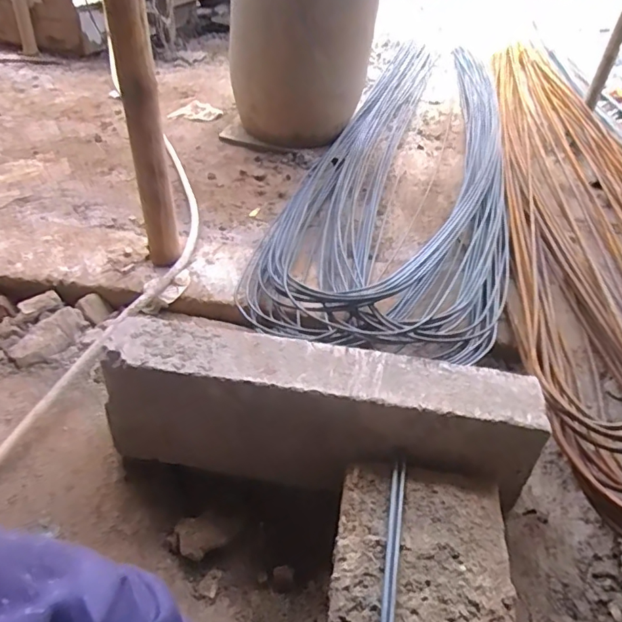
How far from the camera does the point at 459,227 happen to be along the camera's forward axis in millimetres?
1181

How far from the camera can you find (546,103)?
218.1 cm

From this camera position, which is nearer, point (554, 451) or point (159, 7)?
point (554, 451)

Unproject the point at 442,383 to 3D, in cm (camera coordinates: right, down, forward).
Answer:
(17.5, 9.6, 67.4)

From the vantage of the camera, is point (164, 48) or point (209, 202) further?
point (164, 48)

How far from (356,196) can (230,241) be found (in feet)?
1.343

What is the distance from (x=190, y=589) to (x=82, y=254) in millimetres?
805

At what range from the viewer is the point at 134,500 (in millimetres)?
733

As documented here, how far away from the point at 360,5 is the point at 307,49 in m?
0.198

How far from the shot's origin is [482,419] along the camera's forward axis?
629 millimetres

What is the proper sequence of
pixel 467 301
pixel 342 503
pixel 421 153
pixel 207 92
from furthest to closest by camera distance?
pixel 207 92 → pixel 421 153 → pixel 467 301 → pixel 342 503

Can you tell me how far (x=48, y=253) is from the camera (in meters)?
1.135

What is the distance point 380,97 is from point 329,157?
76.4cm

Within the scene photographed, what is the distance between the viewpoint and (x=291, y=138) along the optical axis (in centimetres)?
179.1

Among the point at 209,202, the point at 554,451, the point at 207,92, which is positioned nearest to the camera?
the point at 554,451

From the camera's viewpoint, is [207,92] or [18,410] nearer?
[18,410]

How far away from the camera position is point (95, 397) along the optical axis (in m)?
0.888

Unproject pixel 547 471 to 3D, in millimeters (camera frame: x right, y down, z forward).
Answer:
(379, 257, 814)

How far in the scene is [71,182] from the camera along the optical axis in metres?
1.487

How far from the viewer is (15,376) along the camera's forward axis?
0.921 metres

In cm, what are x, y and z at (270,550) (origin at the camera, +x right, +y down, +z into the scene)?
(-5.6, 33.3, 70.4)

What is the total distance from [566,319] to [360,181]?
764 mm

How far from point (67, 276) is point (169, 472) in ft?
1.777
